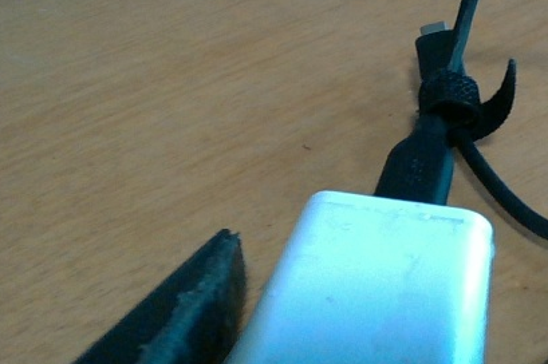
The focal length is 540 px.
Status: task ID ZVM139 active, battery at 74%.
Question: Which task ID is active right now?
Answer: ZVM139

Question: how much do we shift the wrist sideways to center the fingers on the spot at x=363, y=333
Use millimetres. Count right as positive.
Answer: -8

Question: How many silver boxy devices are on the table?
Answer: There is one silver boxy device.

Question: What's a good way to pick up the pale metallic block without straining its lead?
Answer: Grip its sides gently, don't pull the cable.

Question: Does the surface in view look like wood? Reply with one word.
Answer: Yes

